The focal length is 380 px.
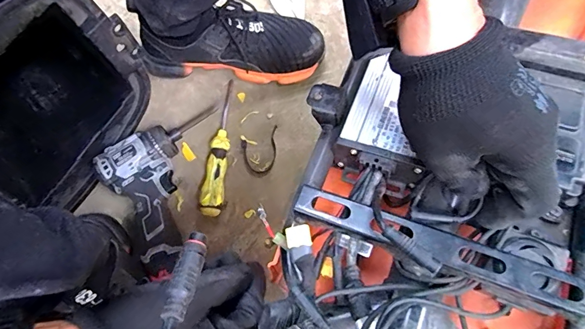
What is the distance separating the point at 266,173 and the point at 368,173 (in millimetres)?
264

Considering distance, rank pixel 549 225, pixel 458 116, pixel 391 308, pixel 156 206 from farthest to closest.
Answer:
pixel 156 206, pixel 549 225, pixel 391 308, pixel 458 116

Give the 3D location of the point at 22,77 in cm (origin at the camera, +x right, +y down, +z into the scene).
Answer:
(-40.1, -12.9, 56.0)

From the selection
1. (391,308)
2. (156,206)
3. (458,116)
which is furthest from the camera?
(156,206)

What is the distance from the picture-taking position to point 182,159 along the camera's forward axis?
0.547m

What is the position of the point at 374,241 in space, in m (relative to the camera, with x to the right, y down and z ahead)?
(0.058, 0.055, 0.265)

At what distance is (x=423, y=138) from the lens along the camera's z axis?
0.719 ft

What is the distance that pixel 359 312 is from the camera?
9.83 inches

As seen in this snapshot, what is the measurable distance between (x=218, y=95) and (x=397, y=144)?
36.2 cm

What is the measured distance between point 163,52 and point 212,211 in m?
0.233

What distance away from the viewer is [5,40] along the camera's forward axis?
36.7cm

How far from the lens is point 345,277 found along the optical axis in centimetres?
26.9

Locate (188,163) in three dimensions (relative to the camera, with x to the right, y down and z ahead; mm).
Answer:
(-151, -1, 547)

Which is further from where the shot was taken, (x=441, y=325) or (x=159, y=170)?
(x=159, y=170)

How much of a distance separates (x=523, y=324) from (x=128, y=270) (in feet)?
1.265

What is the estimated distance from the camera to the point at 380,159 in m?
0.280

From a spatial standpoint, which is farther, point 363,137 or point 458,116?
point 363,137

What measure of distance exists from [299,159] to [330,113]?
0.237 m

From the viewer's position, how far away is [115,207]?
1.774 feet

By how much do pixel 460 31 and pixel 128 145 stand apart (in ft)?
1.410

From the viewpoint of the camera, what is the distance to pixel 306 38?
20.96 inches

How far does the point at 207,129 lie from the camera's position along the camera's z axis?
0.554 metres

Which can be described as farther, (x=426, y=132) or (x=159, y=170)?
(x=159, y=170)
